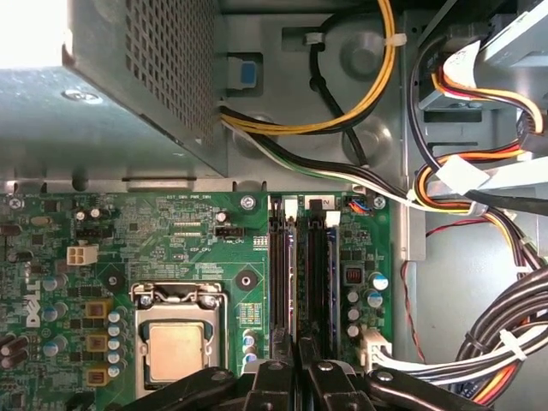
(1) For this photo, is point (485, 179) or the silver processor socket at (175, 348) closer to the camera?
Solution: Point (485, 179)
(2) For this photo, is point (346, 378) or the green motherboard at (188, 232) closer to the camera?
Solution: Point (346, 378)
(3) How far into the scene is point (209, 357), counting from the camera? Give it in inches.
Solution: 7.2 inches
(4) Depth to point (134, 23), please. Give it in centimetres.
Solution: 7.3 centimetres
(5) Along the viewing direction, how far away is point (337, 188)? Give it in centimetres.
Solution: 19.1 centimetres
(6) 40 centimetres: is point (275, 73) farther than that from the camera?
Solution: No
